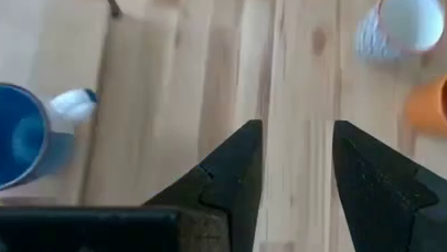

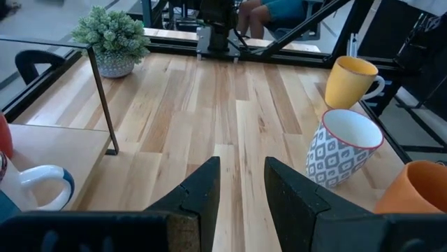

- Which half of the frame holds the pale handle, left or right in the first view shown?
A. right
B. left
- B
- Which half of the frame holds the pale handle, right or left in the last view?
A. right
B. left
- B
